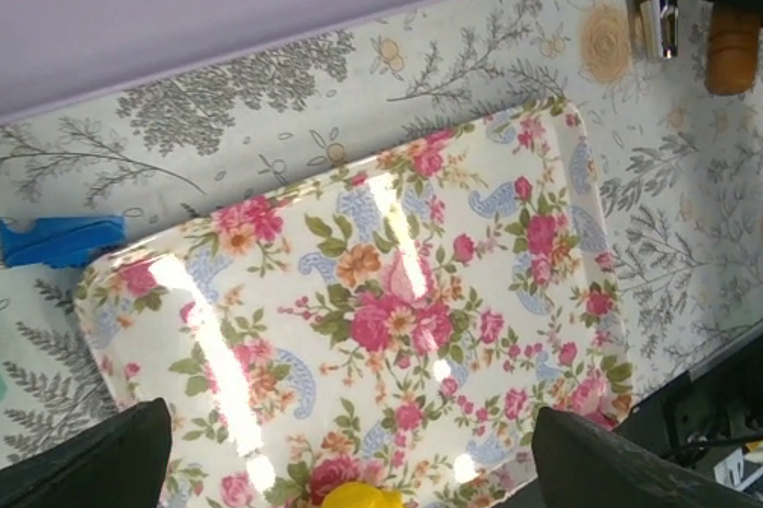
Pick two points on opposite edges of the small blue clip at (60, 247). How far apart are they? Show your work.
True span ~ 2.1 cm
Opposite edges: (60, 217), (61, 268)
Span in the image = sqrt((61 - 60)**2 + (268 - 217)**2) = 51 px
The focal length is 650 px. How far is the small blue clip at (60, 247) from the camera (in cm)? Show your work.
Distance = focal length * true span / span in the image = 650 * 2.1 / 51 = 26.8 cm
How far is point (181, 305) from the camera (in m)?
0.303
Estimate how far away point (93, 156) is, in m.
0.280
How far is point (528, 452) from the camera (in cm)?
41.3
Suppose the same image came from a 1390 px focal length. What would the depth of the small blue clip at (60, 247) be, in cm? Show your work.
Distance = focal length * true span / span in the image = 1390 * 2.1 / 51 = 57.2 cm
